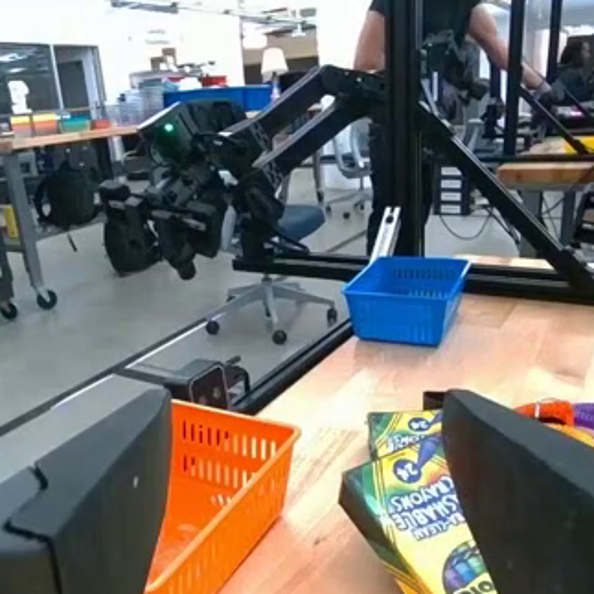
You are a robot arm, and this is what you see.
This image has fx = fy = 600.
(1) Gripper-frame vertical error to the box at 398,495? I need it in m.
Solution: The gripper should go 0.15 m down.
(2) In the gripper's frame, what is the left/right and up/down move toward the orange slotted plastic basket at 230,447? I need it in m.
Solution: Move 0.03 m left and 0.17 m down.
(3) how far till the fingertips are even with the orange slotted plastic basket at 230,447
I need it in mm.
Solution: 245 mm along the approach axis.
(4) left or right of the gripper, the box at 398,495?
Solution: Right, no doubt.
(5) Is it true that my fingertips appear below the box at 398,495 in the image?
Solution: No.
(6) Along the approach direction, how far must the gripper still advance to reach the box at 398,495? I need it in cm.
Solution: 17 cm in the pointing direction.
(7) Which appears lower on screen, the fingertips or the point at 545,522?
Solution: In the camera image, the point at 545,522 appears lower than the fingertips.
